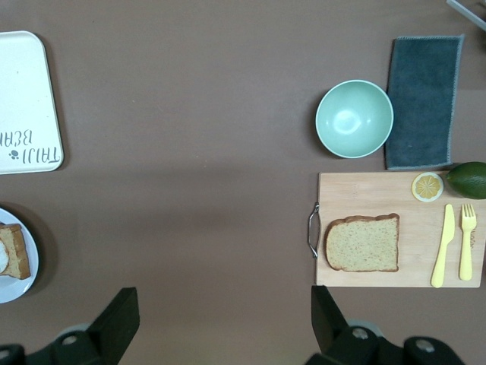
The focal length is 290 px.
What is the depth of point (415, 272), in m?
0.591
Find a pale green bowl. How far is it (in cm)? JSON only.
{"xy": [355, 112], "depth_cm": 53.9}
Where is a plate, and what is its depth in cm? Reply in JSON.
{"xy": [14, 288], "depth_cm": 61.4}
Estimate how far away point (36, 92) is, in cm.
57.1
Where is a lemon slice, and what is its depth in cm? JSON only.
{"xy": [427, 185], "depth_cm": 55.8}
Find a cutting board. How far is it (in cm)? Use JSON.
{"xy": [372, 194], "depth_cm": 57.0}
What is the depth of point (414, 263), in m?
0.589
